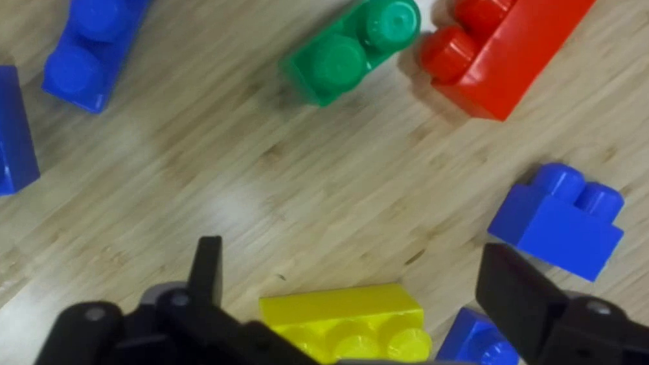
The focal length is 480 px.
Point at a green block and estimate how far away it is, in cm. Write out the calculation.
Pixel: (376, 29)
Edges: (298, 89), (413, 0)
Size in the image = √((413 − 298)² + (89 − 0)²) = 145 px
Actual size ≈ 6.7 cm
Depth = focal length × actual size ÷ size in the image = 480 × 6.7 ÷ 145 = 22.2 cm
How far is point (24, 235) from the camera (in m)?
0.28
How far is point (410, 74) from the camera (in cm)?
28.7
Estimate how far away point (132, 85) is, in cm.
26.6
